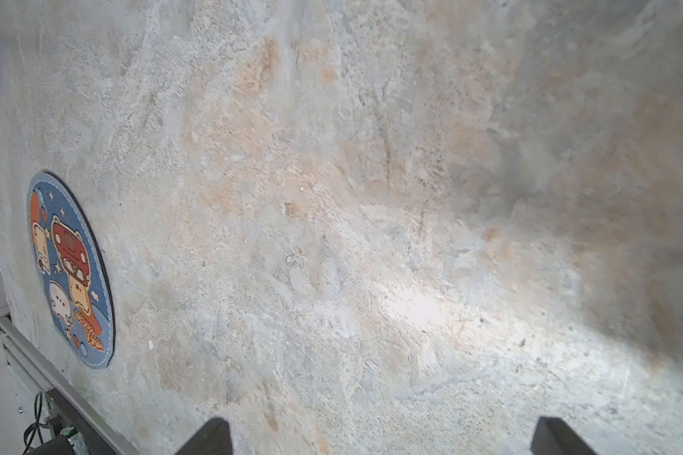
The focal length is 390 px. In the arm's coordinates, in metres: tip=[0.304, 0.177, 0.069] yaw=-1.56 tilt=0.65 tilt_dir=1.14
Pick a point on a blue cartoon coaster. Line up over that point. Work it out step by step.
Blue cartoon coaster: pixel (72, 272)
Spot straight below the gripper: (474, 330)
Offset right in the picture ~ -0.396 m
Offset up in the picture ~ -0.065 m (as if seen from straight overhead; perspective puts the point's pixel above the landing spot)
Picture right, in the arm's axes = (cos(yaw), sin(yaw)) = (cos(-1.56), sin(-1.56)) = (0.011, -1.000)
Picture up, in the arm's axes = (-sin(yaw), cos(yaw)) = (1.000, 0.011)
Move = offset right * picture right + offset up * picture up = -0.396 * (0.011, -1.000) + (-0.065) * (1.000, 0.011) = (-0.069, 0.395) m
Target = tip + move = (0.304, 0.177) + (-0.069, 0.395) = (0.235, 0.572) m
Distance to move = sqrt((-0.069)**2 + 0.395**2) = 0.401 m
Lined up before moving (within 0.02 m)? 0.401 >= 0.02, so no
